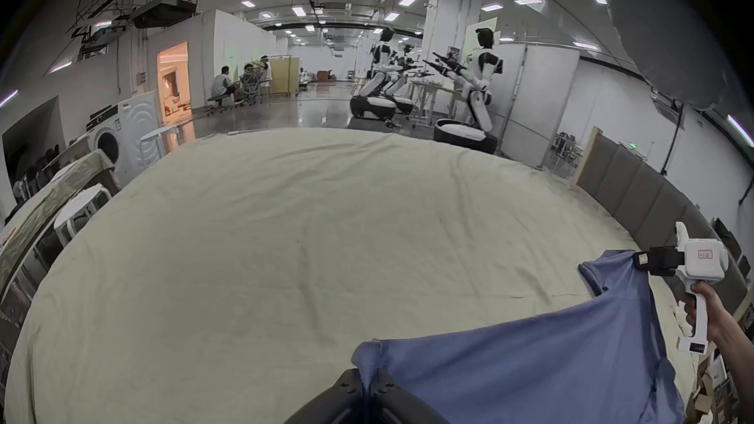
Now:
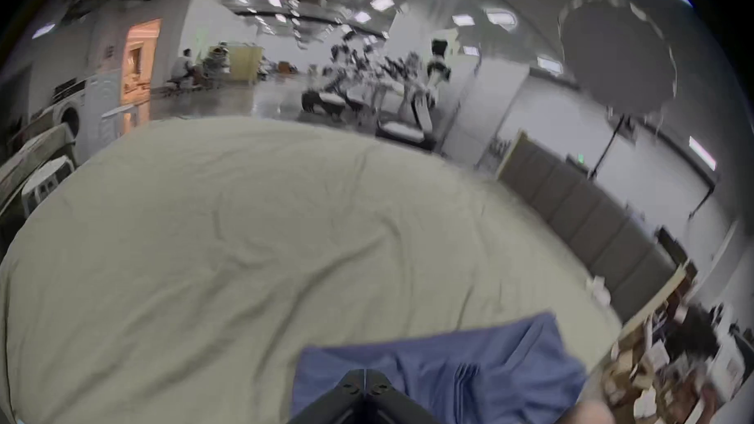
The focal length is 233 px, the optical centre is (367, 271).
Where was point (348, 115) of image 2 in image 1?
[400, 119]
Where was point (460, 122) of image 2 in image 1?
[516, 117]
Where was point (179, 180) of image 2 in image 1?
[235, 227]
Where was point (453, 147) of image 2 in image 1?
[513, 146]
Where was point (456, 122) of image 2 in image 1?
[511, 117]
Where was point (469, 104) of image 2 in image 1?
[523, 96]
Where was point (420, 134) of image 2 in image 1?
[481, 133]
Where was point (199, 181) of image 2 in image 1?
[265, 229]
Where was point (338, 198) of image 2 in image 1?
[466, 250]
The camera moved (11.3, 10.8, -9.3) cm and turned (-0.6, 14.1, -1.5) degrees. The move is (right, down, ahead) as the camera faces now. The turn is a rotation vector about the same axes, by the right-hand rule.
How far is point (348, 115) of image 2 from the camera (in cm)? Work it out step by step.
Match in image 1: (400, 119)
Lens distortion: too large to triangulate
Depth by eye ≈ 351.4 cm
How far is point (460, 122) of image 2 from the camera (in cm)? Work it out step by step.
Match in image 1: (516, 117)
Lens distortion: too large to triangulate
Depth by eye ≈ 288.1 cm
